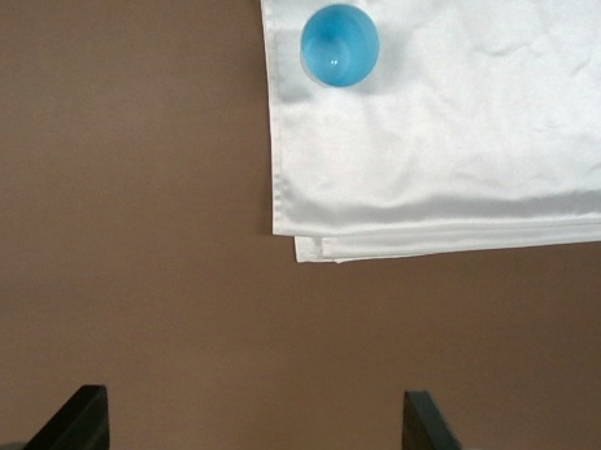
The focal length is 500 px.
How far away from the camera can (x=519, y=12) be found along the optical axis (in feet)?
1.76

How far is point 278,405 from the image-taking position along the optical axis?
0.63m

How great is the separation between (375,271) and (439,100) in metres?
0.21

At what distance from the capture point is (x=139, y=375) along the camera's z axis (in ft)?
2.04

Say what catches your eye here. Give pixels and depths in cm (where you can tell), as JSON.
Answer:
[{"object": "cloth", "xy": [491, 77], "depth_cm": 55.1}, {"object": "blue cup", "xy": [339, 43]}]

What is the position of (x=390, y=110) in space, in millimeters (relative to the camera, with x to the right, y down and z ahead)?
(99, -126, 557)

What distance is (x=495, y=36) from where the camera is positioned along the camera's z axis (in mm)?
543

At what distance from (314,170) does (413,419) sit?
44.6 cm

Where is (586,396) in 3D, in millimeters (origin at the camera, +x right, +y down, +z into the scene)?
(352, 212, 626)

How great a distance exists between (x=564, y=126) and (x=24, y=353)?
2.280ft

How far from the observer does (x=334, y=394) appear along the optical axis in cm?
62.6

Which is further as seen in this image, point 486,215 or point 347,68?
point 486,215

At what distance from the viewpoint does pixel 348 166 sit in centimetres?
56.8

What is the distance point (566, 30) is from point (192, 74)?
407mm

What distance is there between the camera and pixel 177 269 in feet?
1.96

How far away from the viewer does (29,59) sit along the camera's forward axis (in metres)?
0.55

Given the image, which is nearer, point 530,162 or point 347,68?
point 347,68

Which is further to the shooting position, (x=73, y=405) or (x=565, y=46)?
(x=565, y=46)
